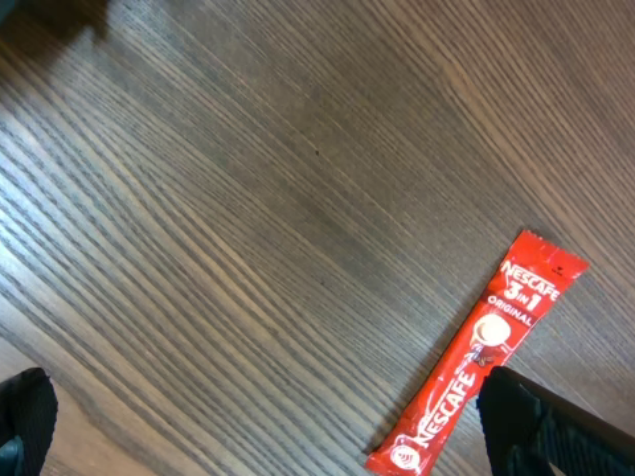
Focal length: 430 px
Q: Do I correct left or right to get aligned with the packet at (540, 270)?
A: right
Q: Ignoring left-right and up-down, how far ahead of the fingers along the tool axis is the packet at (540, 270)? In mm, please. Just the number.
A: 117
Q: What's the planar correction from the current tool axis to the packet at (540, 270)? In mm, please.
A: right by 137 / down by 37
